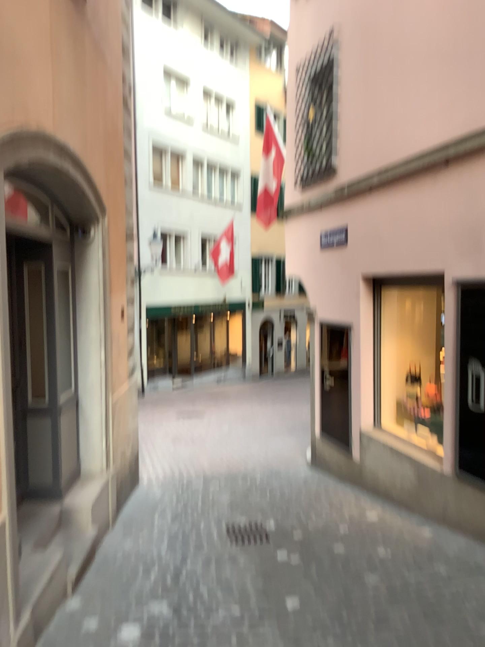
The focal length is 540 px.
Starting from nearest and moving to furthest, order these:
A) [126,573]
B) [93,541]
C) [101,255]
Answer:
[126,573] → [93,541] → [101,255]

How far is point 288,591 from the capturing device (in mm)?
3705

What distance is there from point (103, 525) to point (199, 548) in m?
0.86

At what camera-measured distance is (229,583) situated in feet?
12.6

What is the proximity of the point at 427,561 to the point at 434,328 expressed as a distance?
75.0 inches

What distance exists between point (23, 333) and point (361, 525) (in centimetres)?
344

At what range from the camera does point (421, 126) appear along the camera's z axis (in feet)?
15.1

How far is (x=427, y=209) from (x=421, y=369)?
142cm

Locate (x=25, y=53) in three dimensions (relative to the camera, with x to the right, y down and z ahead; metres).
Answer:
(-1.19, -1.46, 2.92)

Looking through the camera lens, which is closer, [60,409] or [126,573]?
[126,573]

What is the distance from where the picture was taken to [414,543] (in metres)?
4.50

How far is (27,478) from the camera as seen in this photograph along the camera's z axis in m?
4.33

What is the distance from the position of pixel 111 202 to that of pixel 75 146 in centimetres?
91

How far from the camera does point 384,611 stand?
3.37 metres

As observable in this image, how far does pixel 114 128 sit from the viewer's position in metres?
4.95

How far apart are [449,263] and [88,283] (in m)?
3.20

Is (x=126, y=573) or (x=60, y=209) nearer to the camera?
(x=126, y=573)

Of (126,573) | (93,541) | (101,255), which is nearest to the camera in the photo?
(126,573)

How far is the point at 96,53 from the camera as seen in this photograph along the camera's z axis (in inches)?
175

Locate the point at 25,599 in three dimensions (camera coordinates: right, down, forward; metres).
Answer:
(-1.20, 1.52, 2.95)

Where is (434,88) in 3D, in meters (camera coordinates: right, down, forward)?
(1.60, -1.95, 4.50)

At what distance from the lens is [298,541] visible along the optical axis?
469 cm
